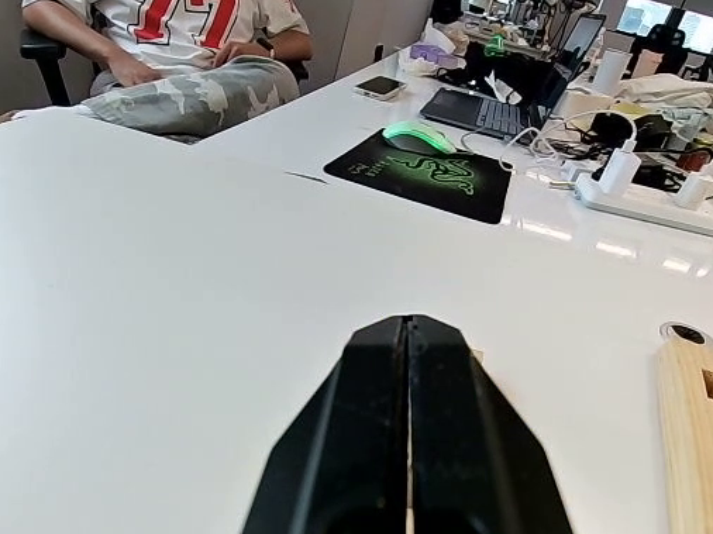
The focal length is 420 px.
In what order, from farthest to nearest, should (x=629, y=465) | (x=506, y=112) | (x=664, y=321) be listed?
(x=506, y=112) → (x=664, y=321) → (x=629, y=465)

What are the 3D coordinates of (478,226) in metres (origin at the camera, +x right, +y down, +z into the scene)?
(0.149, -0.050, 0.511)

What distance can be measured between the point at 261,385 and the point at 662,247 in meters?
0.558

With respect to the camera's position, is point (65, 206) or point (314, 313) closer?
point (314, 313)

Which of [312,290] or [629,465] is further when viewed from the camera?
[312,290]

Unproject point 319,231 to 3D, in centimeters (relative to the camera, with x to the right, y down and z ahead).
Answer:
(-3.6, -3.4, 43.4)

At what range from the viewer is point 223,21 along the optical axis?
1.268 m

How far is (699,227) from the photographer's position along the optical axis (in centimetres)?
60.0

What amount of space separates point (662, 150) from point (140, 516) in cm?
123.4

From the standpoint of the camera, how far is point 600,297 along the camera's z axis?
15.93 inches

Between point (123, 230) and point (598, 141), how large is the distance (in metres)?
1.027

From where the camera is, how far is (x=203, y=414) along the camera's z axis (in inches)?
9.38

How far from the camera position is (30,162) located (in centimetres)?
46.0

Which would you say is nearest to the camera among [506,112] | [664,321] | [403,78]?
[664,321]

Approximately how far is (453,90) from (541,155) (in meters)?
0.425

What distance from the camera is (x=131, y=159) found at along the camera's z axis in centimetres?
50.2

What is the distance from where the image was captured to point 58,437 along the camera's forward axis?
218mm

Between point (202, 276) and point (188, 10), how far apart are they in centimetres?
114.9

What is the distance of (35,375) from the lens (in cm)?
24.8

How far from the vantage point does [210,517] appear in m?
0.192

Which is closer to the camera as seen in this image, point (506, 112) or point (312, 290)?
point (312, 290)

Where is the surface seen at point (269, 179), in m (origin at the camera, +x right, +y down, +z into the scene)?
(-0.100, -0.101, 0.524)

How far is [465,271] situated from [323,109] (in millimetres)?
533
